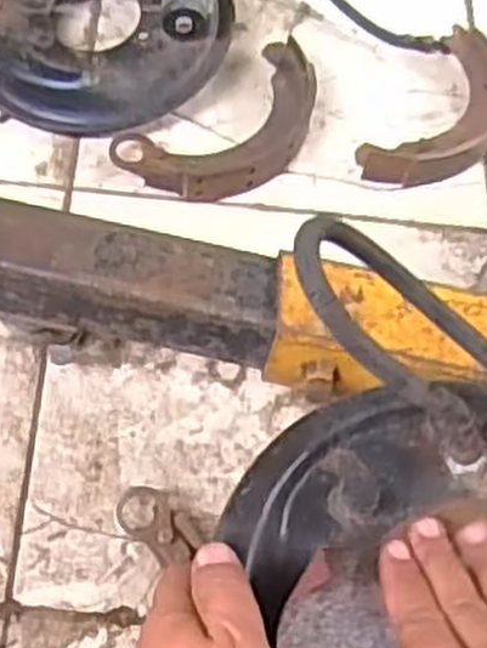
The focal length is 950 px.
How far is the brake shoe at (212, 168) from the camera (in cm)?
92.3
